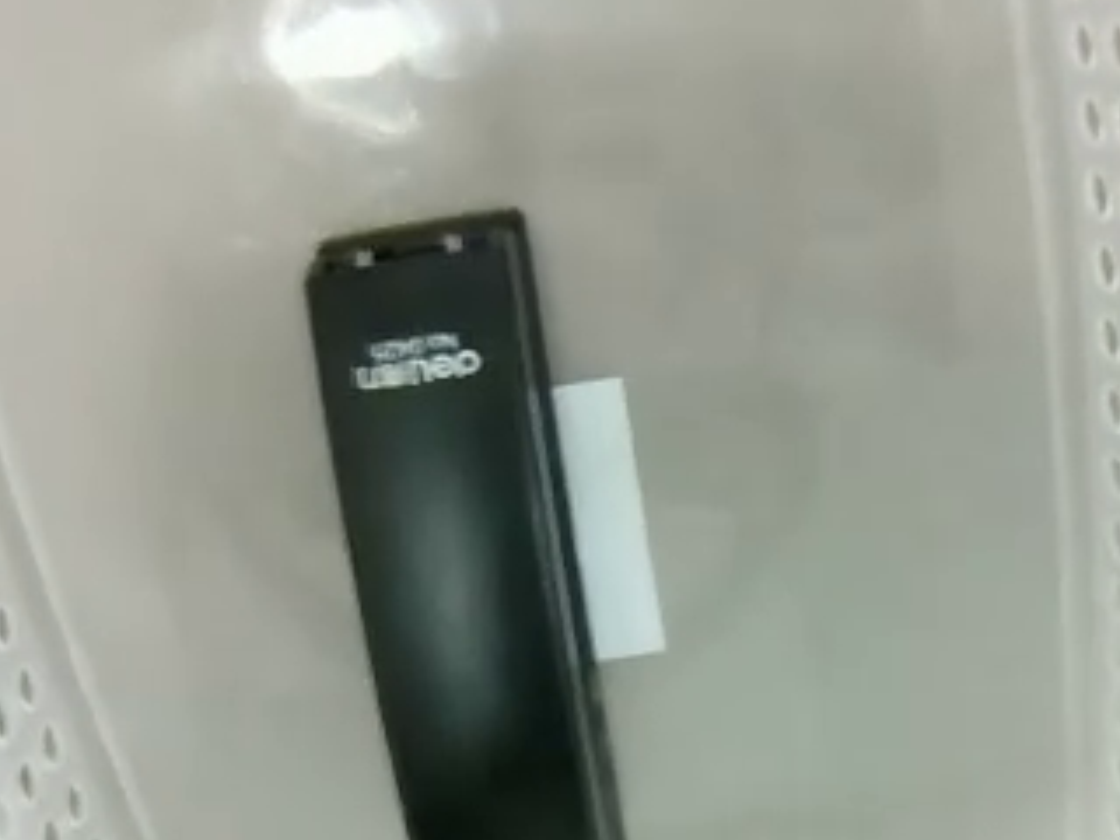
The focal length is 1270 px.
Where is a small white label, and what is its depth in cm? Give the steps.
Position in the image: (596, 407)
Edges: (586, 382), (631, 655)
Apparent span = √((631 - 586)² + (655 - 382)²) = 277 px
True span ≈ 4.9 cm
Depth = focal length · true span / apparent span = 1270 · 4.9 / 277 = 22.5 cm
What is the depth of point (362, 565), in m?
0.167
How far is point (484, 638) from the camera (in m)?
0.170
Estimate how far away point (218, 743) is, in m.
0.223
